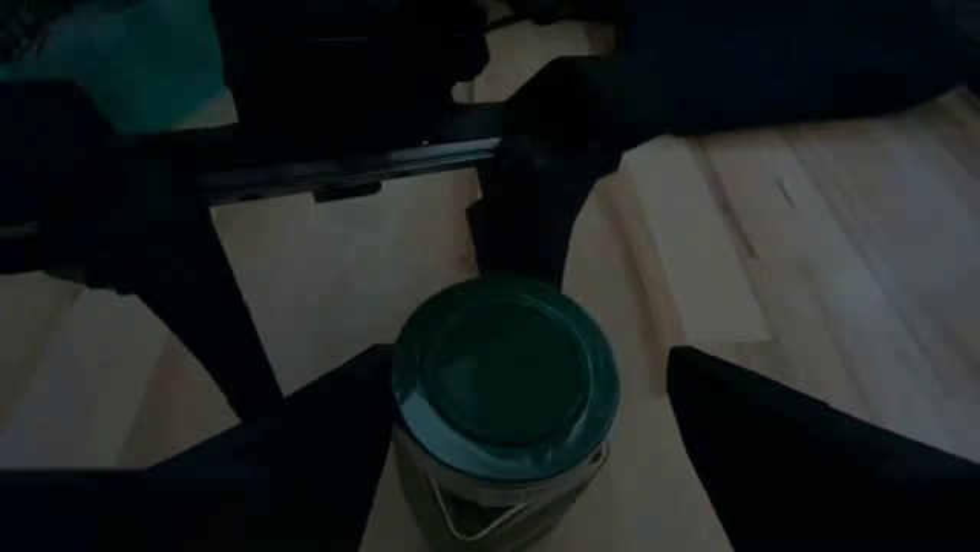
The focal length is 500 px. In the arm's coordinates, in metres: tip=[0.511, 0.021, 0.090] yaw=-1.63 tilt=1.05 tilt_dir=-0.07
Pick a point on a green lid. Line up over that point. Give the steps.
Green lid: at (506, 368)
Going straight down, the gripper lands at: (542, 364)
Offset right in the picture ≈ -0.009 m
Offset up in the picture ≈ -0.007 m
Picture right, in the arm's axes = (cos(yaw), sin(yaw)) = (cos(-1.63), sin(-1.63)) = (-0.059, -0.998)
Picture up, in the arm's axes = (-sin(yaw), cos(yaw)) = (0.998, -0.059)
Move = offset right × picture right + offset up × picture up = -0.009 × (-0.059, -0.998) + (-0.007) × (0.998, -0.059) = (-0.006, 0.009) m
Goal = tip + move = (0.511, 0.021) + (-0.006, 0.009) = (0.505, 0.030) m
Length of the move = √((-0.006)² + 0.009²) = 0.011 m
Already lined up (within 0.02 m)? 0.011 < 0.02, so yes
